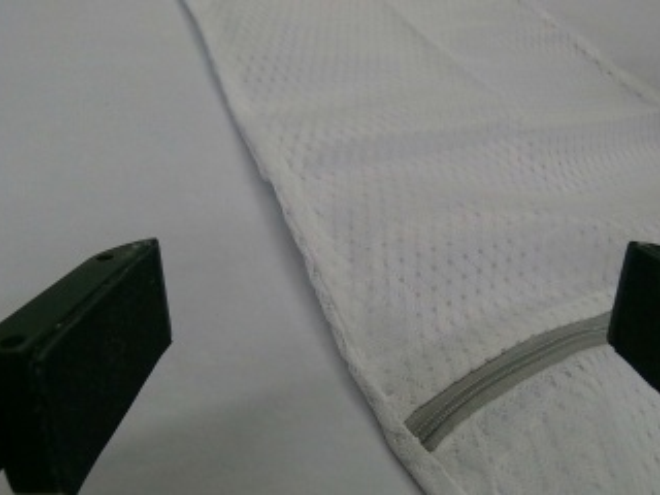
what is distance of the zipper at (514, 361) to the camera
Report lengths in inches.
approx. 6.3 in
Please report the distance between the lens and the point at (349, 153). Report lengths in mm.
approx. 213 mm
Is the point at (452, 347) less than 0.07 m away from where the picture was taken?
nope
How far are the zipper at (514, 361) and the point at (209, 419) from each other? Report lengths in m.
approx. 0.107 m
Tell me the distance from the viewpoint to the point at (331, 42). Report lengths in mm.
approx. 272 mm
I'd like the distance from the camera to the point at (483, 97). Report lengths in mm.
approx. 261 mm
